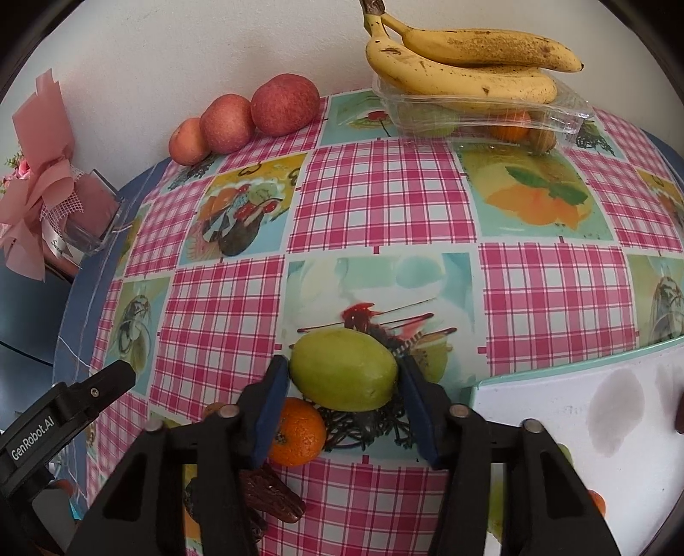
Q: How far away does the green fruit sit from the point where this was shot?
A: 10.4 cm
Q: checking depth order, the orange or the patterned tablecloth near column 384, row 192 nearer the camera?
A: the orange
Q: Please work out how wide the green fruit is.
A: 4.8 cm
